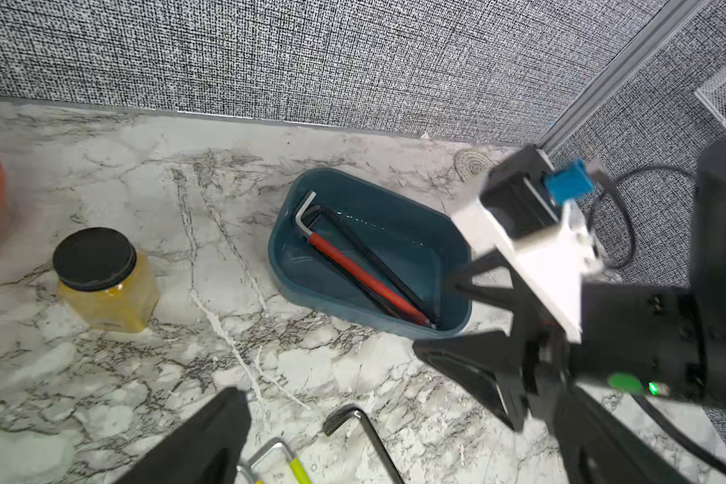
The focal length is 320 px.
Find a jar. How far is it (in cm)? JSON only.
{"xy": [108, 286], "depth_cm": 22.7}
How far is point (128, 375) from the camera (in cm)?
27.9
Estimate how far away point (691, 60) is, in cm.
60.0
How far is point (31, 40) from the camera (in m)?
0.35
